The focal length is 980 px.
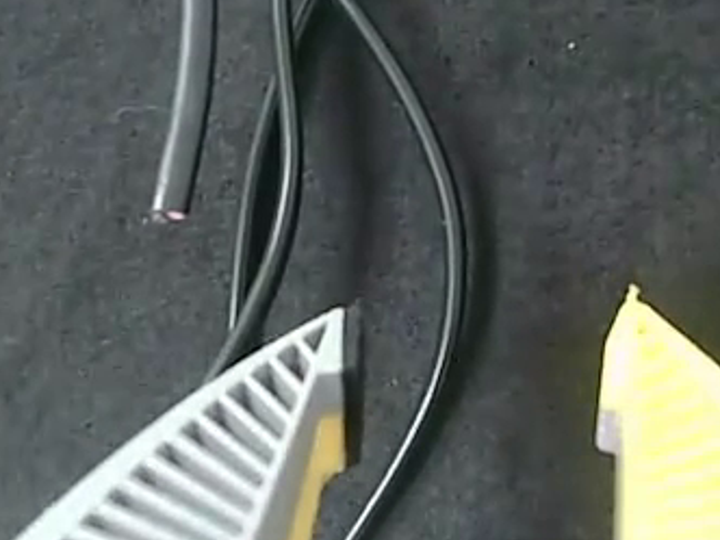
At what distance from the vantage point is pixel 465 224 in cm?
15.2

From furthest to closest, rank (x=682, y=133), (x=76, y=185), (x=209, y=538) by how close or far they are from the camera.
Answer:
(x=76, y=185) > (x=682, y=133) > (x=209, y=538)

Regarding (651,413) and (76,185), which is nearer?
(651,413)

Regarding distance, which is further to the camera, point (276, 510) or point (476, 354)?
point (476, 354)

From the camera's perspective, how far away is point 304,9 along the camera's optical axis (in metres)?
0.162

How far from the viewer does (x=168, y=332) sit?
16.8 centimetres

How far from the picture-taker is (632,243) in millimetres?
145

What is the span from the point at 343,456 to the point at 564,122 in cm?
6.3

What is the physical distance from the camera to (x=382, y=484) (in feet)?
0.499

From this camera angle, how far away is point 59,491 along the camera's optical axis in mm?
173

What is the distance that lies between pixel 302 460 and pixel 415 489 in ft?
0.164

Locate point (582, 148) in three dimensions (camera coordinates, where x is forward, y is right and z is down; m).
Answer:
(0.148, 0.034, -0.018)

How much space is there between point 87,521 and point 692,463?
0.059m

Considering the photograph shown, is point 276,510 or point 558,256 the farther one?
point 558,256

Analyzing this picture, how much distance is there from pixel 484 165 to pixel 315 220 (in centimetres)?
2.9

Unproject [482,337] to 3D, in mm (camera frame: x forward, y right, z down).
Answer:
(151, 19, 10)

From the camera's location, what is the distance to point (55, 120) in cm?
17.9

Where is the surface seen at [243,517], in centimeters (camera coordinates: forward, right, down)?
(9.4, -1.1, 2.3)

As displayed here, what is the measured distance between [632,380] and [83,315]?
9.9 centimetres

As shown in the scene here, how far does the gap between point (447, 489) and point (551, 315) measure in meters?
0.030

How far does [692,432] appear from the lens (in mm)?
104

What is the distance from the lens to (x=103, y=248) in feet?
0.569

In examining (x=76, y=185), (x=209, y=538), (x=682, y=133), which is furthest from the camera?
(x=76, y=185)
